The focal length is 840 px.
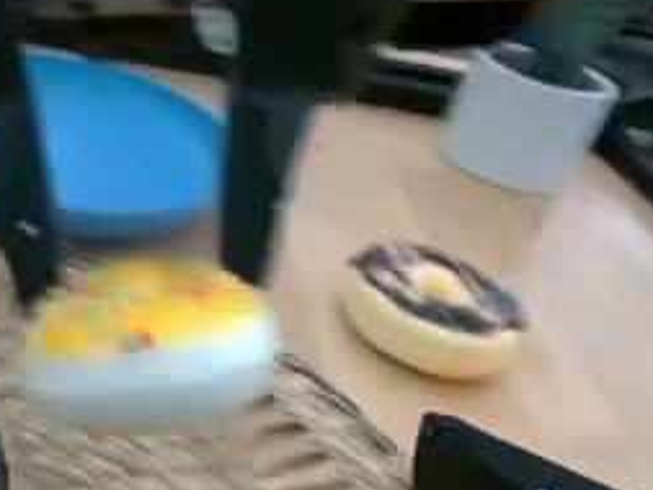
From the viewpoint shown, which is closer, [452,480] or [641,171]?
[452,480]

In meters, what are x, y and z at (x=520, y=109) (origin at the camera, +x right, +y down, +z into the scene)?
(0.120, -0.087, 0.593)

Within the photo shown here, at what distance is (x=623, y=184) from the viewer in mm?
691

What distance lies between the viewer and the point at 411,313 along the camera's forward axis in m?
0.377

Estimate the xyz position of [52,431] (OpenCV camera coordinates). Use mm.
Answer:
(-94, 64, 273)

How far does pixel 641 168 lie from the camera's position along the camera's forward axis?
0.690 meters

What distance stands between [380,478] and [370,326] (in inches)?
3.47

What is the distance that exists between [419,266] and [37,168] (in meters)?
0.277

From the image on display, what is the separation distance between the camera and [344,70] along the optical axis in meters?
0.171

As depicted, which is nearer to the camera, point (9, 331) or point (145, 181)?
point (9, 331)

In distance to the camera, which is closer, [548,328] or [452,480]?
[452,480]

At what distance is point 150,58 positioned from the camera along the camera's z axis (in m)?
0.632

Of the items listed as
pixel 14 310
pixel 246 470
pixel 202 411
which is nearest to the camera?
pixel 202 411

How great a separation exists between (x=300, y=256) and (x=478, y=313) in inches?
3.92

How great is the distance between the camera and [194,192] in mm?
441

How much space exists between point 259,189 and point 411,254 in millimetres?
263

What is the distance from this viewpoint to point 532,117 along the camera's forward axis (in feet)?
1.940

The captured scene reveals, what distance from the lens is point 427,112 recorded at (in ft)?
2.329

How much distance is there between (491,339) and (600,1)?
0.277 metres

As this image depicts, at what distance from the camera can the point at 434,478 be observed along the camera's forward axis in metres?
0.104

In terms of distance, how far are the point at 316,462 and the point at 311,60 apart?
18.3 centimetres

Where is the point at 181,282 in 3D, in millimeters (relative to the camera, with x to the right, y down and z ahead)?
(-23, 6, 133)

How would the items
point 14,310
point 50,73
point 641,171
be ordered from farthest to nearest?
1. point 641,171
2. point 50,73
3. point 14,310
